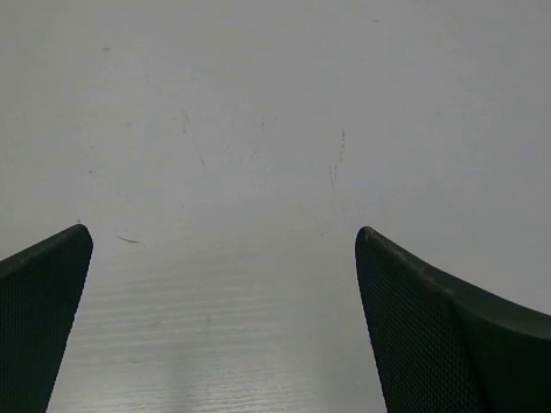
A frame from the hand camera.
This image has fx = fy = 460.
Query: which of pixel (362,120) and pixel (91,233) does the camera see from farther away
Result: Pixel (362,120).
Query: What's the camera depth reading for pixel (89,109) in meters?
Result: 0.303m.
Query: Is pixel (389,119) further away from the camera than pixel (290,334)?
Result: Yes.
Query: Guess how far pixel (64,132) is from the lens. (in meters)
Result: 0.293m.
